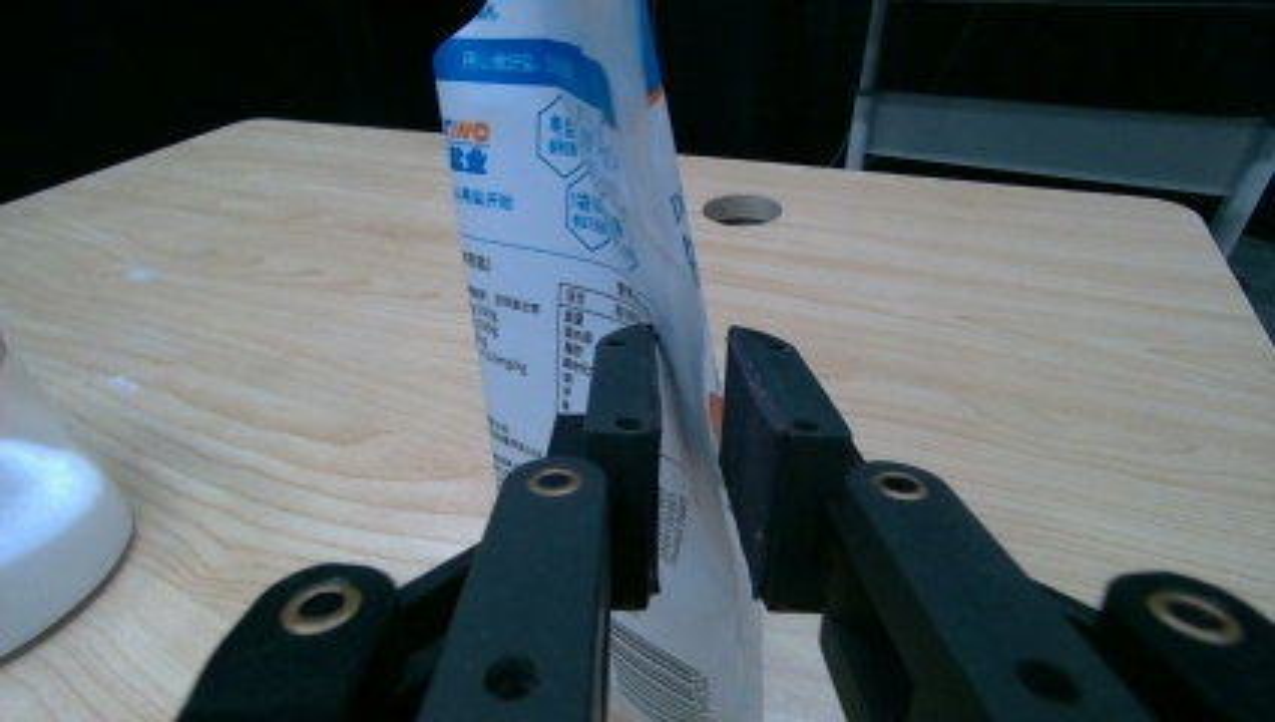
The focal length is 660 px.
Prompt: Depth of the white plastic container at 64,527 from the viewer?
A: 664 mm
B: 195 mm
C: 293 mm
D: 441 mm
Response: B

